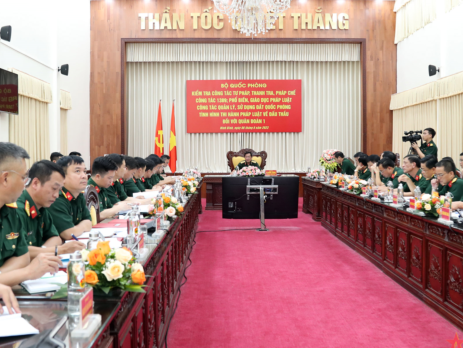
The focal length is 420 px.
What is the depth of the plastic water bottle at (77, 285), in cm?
124.4
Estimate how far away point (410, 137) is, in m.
6.547
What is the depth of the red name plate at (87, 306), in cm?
116.0
